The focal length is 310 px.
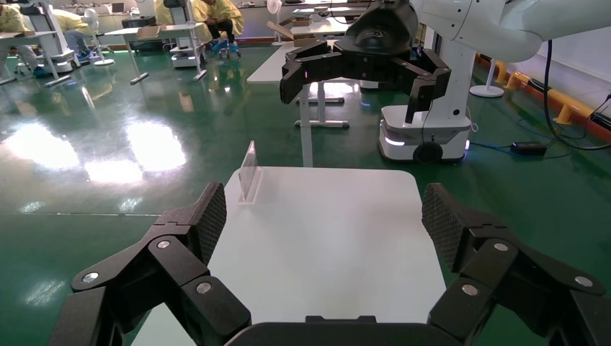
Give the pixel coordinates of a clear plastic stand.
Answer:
[248, 174]

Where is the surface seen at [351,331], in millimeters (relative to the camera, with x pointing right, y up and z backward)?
(10, -35, -71)

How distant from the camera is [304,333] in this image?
0.070m

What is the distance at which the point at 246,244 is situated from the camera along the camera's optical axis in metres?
0.579

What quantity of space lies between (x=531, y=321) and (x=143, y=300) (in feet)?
0.423

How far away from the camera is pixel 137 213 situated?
1.662 meters

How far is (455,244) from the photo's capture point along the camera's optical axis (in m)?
0.124

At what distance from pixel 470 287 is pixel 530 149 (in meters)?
2.260

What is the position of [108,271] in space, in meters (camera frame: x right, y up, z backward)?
(-0.061, -0.029, -0.096)

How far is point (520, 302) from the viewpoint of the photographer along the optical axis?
103 millimetres

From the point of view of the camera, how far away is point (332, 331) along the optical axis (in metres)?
0.071

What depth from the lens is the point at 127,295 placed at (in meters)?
0.099

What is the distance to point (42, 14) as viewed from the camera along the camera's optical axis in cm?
351.2
